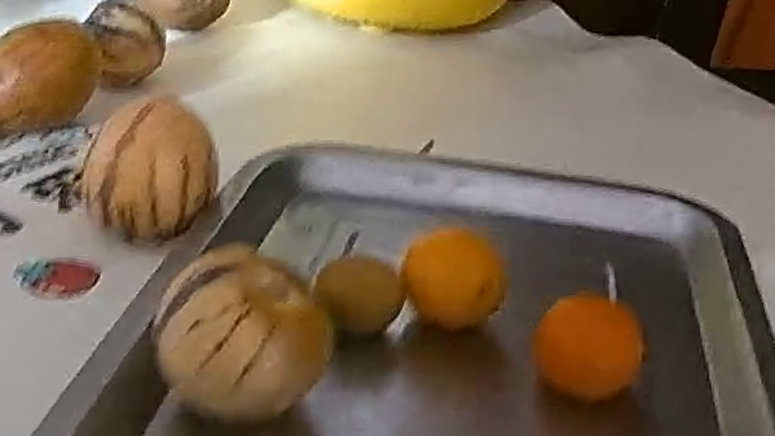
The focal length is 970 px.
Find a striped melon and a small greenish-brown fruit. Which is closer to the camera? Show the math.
Striped melon: at (243, 334), depth ≈ 24.9 cm
Small greenish-brown fruit: at (360, 293), depth ≈ 30.8 cm
Comparison: 24.9 < 30.8
Answer: striped melon
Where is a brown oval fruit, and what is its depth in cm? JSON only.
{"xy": [26, 75], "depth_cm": 41.1}
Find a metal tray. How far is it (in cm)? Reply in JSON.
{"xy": [699, 278], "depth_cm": 35.4}
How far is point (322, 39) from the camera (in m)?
0.588
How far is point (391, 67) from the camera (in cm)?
55.0
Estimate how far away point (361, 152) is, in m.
0.415
